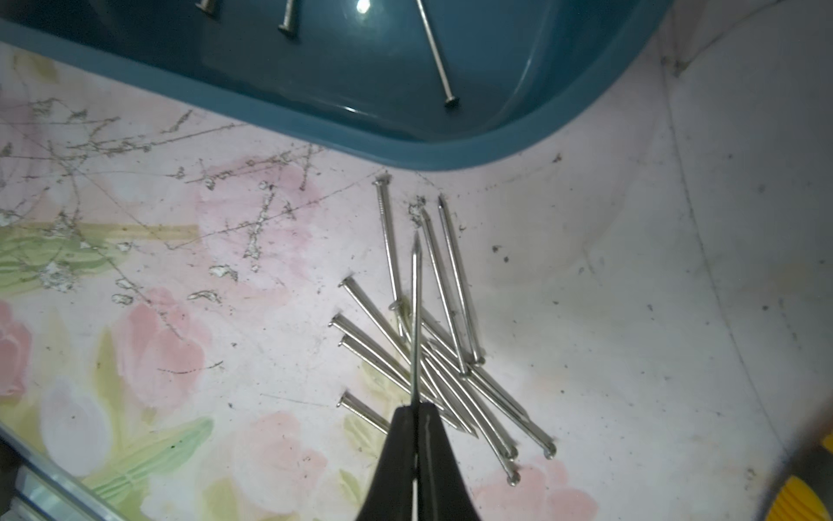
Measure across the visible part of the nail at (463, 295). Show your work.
Actual span: about 7.7 cm
Edge pixels: (440, 195), (479, 364)
Apparent span = sqrt((479 - 440)^2 + (364 - 195)^2) = 173 px
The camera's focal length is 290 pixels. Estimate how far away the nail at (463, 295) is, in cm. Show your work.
Distance = focal length * actual span / apparent span = 290 * 7.7 / 173 = 12.9 cm
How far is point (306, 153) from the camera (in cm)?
14.1
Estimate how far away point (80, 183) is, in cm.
16.7
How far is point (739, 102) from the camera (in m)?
0.109
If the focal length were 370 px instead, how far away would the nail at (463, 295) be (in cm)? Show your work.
Distance = focal length * actual span / apparent span = 370 * 7.7 / 173 = 16.5 cm
